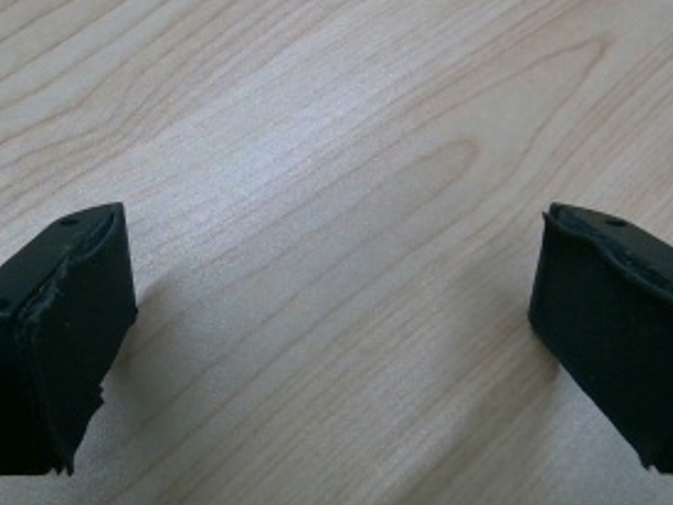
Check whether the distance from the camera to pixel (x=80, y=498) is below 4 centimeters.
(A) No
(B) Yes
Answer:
(A) No
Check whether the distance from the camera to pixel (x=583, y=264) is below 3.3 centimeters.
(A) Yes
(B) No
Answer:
(B) No
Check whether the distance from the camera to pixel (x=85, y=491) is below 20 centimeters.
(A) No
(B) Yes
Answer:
(B) Yes
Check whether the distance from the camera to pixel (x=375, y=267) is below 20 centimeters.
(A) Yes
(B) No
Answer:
(A) Yes
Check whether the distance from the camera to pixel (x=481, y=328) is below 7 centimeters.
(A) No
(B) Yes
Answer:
(A) No
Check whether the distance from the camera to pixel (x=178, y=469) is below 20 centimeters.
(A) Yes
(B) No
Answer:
(A) Yes
